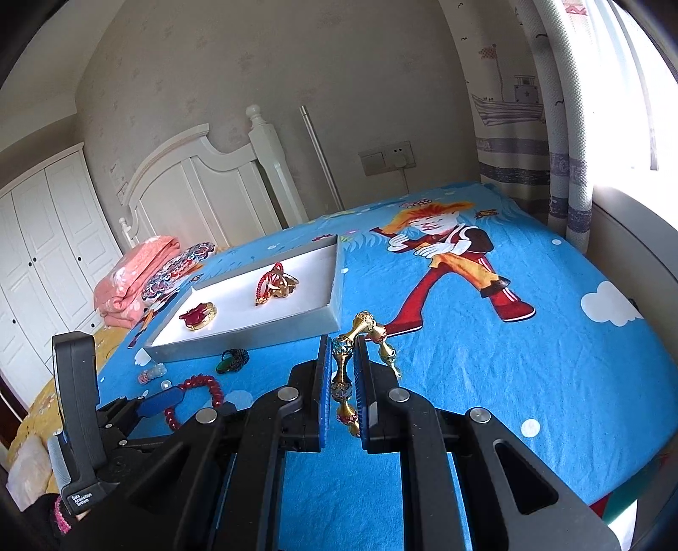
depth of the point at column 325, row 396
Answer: 3.1 in from the camera.
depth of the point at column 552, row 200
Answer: 10.1 in from the camera.
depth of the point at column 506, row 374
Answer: 5.6 in from the camera.
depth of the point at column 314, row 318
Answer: 9.3 in from the camera.
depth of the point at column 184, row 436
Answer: 2.1 in from the camera.
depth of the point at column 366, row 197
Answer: 34.6 in from the camera.
